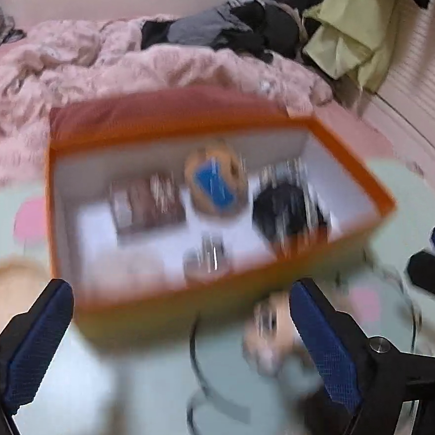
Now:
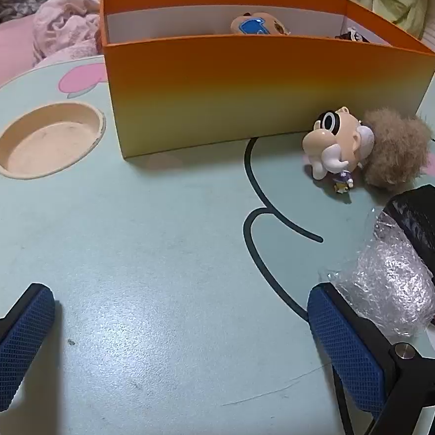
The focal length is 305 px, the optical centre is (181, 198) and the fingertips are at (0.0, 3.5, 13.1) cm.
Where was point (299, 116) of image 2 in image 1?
[245, 295]
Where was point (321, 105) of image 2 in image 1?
[264, 290]
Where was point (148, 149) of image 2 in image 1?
[105, 337]
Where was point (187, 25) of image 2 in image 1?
[142, 165]
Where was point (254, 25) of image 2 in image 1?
[208, 179]
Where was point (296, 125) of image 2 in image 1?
[240, 304]
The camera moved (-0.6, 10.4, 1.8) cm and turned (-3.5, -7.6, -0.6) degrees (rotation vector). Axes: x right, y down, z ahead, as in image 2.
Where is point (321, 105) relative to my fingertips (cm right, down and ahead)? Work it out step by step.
In image 1: (264, 290)
Lens distortion: too large to triangulate
Depth ≈ 16.3 cm
Right of the camera ≈ 8.4 cm
Down from the camera ≈ -5.6 cm
Offset = (right, down, depth) - fingertips = (8.4, -5.6, 16.3) - (0.0, 3.5, 13.1) = (8.4, -9.1, 3.2) cm
Would closing now pinch that exact spot? no
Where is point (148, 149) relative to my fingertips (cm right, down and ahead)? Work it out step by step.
In image 1: (105, 337)
Lens distortion: too large to triangulate
Depth ≈ 16.2 cm
Right of the camera = (x - centre x) · depth / focal length = (148 - 181) · 16.2 / 305 = -1.8 cm
Down from the camera = (y - centre y) · depth / focal length = (149 - 198) · 16.2 / 305 = -2.6 cm
Offset = (right, down, depth) - fingertips = (-1.8, -2.6, 16.2) - (0.0, 3.5, 13.1) = (-1.8, -6.1, 3.1) cm
Would closing now pinch that exact spot? no
